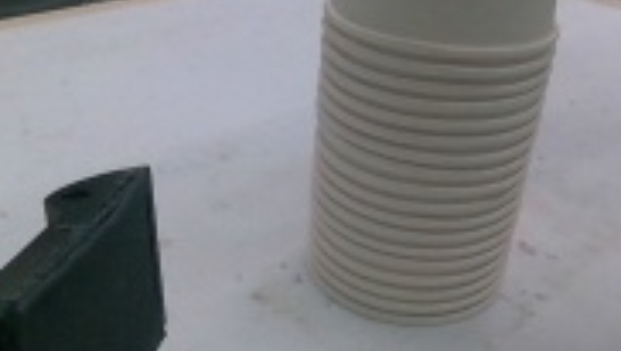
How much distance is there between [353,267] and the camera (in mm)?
240

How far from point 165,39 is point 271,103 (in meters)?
0.111

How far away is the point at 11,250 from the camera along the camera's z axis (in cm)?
26.7

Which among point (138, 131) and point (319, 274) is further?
point (138, 131)

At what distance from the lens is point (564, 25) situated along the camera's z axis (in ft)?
1.826

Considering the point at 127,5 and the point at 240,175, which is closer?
the point at 240,175

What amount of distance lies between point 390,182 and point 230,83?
209mm

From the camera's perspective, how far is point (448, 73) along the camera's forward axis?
0.201 meters

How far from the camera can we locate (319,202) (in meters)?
0.248

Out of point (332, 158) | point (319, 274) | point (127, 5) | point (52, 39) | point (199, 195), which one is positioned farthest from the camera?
point (127, 5)

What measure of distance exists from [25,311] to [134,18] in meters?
0.450

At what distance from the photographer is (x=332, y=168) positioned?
235 mm

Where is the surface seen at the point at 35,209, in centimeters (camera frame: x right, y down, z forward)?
(-10.4, 1.3, 29.1)

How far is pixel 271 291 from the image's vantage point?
254 mm

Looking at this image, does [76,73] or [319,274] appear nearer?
[319,274]

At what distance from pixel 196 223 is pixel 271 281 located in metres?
0.046

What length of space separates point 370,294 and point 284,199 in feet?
0.260

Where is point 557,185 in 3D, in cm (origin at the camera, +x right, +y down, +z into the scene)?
(11.3, 0.5, 33.0)

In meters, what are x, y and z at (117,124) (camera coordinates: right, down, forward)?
(-0.090, -0.024, 0.359)

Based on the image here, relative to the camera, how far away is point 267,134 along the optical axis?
359 millimetres

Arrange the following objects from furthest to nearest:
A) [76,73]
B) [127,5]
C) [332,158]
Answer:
1. [127,5]
2. [76,73]
3. [332,158]

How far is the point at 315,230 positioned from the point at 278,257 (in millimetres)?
23

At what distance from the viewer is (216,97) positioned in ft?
1.296
